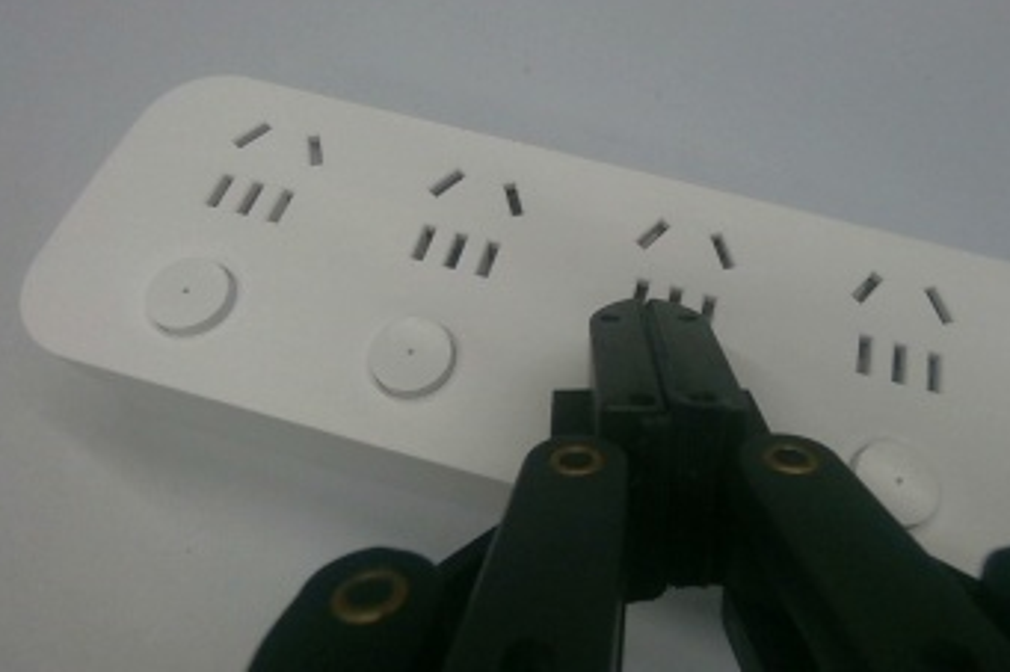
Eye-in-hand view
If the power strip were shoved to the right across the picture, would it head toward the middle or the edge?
The middle.
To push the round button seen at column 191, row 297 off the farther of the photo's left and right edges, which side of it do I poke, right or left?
Left.
